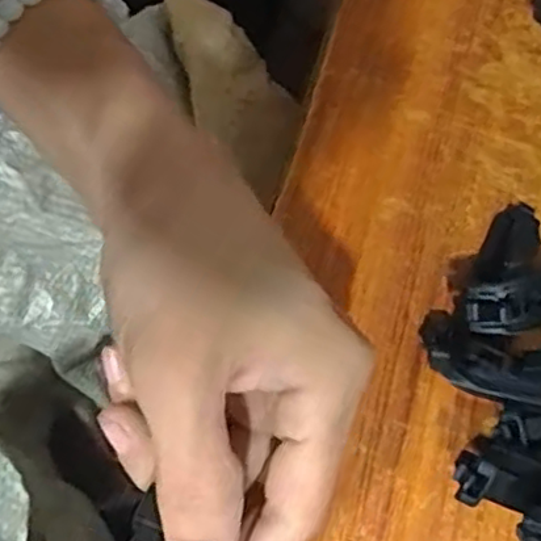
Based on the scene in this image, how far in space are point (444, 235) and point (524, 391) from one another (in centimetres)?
6.3

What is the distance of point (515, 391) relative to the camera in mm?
255

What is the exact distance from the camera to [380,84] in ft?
0.988

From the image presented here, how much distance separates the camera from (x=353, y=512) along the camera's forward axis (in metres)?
0.248

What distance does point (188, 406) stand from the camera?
17.5cm

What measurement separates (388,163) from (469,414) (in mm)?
97

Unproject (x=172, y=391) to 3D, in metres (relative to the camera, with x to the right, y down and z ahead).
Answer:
(-0.022, 0.027, 0.175)

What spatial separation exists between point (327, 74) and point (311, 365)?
15.2cm

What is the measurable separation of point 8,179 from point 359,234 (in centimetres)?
15.1

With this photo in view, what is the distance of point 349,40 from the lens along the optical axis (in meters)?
0.304

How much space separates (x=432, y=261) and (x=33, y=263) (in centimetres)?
19.4

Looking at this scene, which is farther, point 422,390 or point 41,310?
point 41,310

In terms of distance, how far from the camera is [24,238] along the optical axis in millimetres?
339

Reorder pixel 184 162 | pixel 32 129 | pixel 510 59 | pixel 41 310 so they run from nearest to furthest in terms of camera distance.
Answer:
pixel 184 162 → pixel 32 129 → pixel 510 59 → pixel 41 310

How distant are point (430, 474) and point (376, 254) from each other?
0.254 ft

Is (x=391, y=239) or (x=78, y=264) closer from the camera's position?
(x=391, y=239)

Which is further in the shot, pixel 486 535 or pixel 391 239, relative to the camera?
pixel 391 239

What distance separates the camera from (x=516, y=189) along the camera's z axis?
292mm

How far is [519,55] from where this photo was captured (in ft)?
1.028

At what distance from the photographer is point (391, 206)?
28.3 cm

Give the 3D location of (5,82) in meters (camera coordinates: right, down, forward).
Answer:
(-0.083, -0.060, 0.244)

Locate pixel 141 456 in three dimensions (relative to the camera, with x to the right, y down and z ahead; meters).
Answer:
(-0.034, 0.048, 0.206)

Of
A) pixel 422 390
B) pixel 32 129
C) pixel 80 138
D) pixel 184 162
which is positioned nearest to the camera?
pixel 184 162
